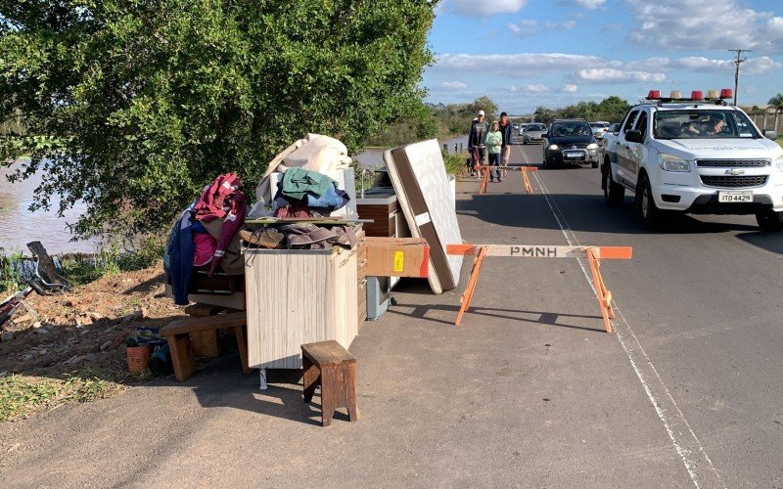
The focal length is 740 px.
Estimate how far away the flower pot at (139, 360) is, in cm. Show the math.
Edges: (139, 345), (139, 373)
Physical size ≈ 24.2 cm
Apparent size = 373 − 345 = 28 px
Distance = focal length × physical size / apparent size = 740 × 24.2 / 28 = 639.6 cm
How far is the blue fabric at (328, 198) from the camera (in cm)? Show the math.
Edges: (307, 206), (348, 194)
Physical size ≈ 34.3 cm
Apparent size = √((348 − 307)² + (206 − 194)²) = 43 px
Distance = focal length × physical size / apparent size = 740 × 34.3 / 43 = 590.3 cm
